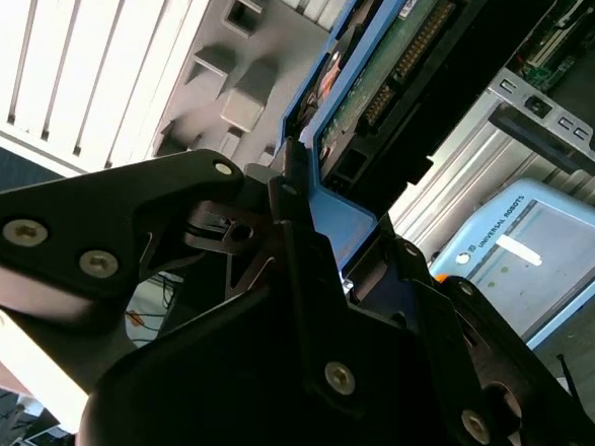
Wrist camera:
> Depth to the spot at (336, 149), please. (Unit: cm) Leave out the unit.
13.8
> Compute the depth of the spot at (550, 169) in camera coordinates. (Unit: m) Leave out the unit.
0.478
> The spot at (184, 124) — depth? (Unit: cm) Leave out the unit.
45.9
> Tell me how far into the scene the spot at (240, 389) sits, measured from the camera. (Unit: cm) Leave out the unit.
6.4
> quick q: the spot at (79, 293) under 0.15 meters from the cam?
yes
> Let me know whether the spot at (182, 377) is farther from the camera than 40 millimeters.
yes
